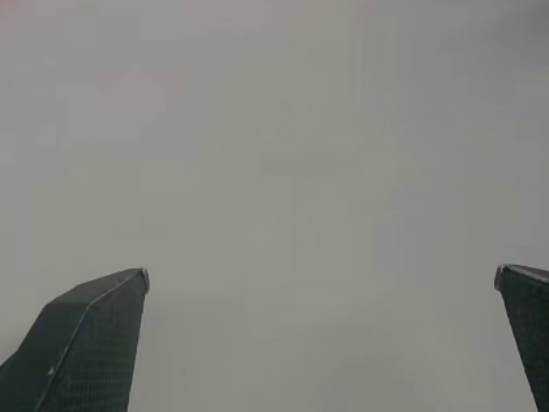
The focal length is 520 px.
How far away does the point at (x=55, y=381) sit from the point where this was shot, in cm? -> Approximately 5.9 cm.
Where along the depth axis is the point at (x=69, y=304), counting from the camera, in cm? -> Somewhere near 7.2 cm.
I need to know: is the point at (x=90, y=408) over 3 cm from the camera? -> Yes
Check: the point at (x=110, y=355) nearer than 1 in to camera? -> No
